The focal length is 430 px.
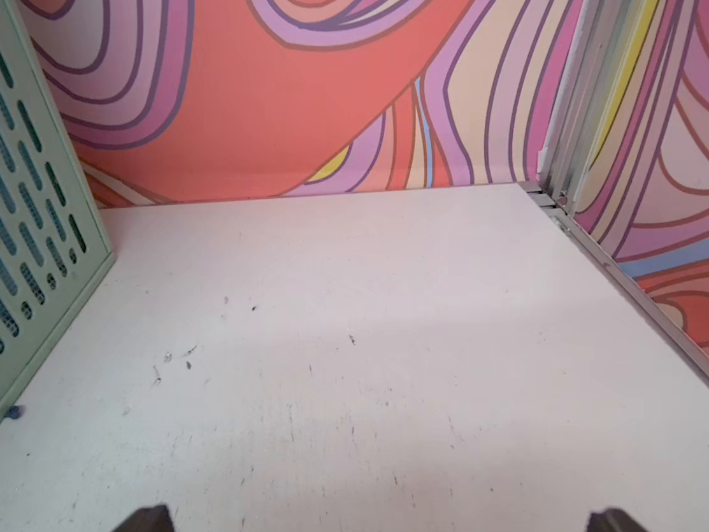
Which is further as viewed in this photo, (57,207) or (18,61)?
(57,207)

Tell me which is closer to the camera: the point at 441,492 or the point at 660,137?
the point at 441,492

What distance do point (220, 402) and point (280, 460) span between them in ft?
0.16

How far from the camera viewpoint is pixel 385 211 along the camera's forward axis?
39.0 cm

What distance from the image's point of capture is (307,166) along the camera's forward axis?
1.440 ft

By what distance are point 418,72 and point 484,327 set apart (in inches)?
9.72

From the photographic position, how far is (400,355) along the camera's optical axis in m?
0.26

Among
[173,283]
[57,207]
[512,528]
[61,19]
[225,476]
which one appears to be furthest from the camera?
[61,19]

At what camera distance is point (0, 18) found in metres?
0.24

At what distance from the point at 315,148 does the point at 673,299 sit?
0.35 m

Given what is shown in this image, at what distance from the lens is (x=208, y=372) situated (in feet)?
0.82

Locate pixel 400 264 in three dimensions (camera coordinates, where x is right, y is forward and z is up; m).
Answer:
(0.036, 0.329, 0.001)

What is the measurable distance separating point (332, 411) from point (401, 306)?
0.301ft

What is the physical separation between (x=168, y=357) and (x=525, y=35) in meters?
0.40

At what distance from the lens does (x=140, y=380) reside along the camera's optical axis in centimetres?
24.6

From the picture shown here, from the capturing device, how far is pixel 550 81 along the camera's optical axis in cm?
43.0

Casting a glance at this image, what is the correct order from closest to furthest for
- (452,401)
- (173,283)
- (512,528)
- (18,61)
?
(512,528), (452,401), (18,61), (173,283)

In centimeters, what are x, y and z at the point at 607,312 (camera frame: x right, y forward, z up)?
(17.8, 28.5, -3.1)

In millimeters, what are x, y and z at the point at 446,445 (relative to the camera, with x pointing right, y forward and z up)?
(47, 210, -85)

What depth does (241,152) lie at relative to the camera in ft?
1.39

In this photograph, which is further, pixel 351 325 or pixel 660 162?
pixel 660 162

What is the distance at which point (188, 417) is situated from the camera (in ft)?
0.74

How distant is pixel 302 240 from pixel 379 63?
17.3 cm
